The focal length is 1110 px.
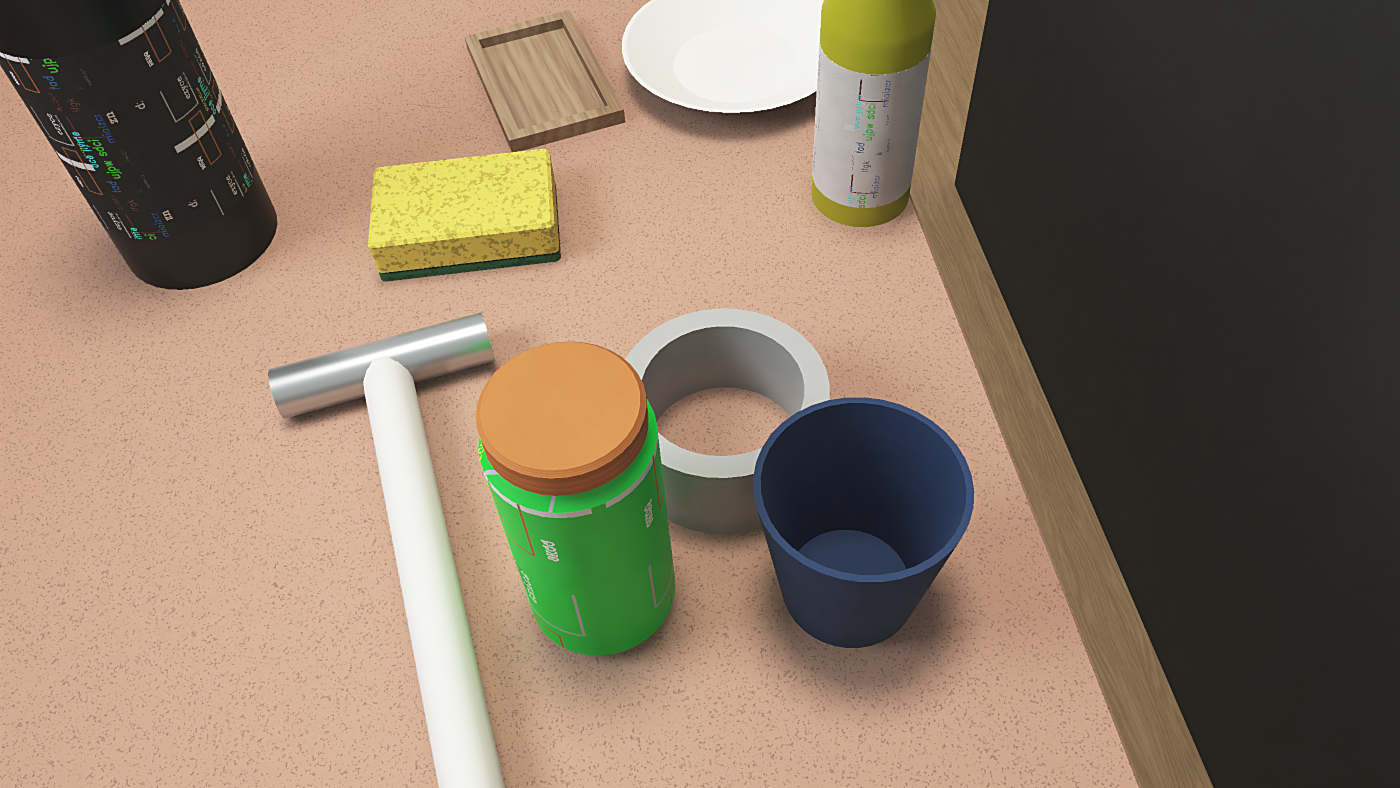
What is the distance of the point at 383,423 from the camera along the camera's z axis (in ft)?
1.764

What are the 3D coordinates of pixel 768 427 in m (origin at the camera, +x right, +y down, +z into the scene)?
(0.034, 0.017, 0.558)

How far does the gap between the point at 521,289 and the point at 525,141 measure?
120 mm

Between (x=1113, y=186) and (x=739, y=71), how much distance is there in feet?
1.948

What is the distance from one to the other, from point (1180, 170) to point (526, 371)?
2.709 feet

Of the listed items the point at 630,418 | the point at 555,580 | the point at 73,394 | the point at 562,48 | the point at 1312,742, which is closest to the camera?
the point at 630,418

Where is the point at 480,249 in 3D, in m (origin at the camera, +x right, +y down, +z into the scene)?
(-0.122, -0.081, 0.618)

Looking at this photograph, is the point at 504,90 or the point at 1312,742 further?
the point at 1312,742

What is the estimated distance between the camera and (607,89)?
713 mm

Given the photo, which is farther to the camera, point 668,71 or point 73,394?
point 668,71

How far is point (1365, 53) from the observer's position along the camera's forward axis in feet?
2.488

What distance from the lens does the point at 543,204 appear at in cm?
62.1

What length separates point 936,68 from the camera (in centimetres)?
186.4

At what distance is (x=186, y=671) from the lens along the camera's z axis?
1.605 feet

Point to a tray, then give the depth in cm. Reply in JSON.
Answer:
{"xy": [543, 81], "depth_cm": 73.2}

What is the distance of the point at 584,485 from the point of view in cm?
38.0

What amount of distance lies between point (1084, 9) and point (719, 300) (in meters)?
0.771

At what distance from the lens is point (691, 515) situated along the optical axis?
0.512 metres
